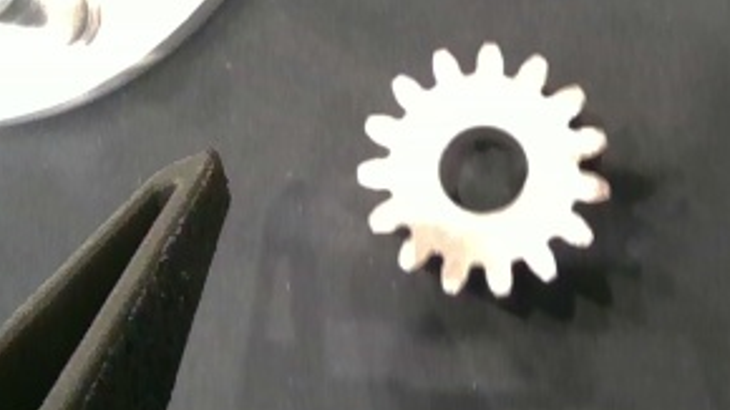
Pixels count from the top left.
the smaller gear at x=482, y=172 z-depth = 15.4 centimeters
the surface at x=633, y=215 z-depth = 15.8 centimeters
the surface at x=157, y=41 z-depth = 16.7 centimeters
the surface at x=502, y=300 z-depth = 16.1 centimeters
the surface at x=69, y=96 z-depth = 17.0 centimeters
the surface at x=139, y=114 z-depth = 17.4 centimeters
the surface at x=23, y=260 distance to camera = 17.6 centimeters
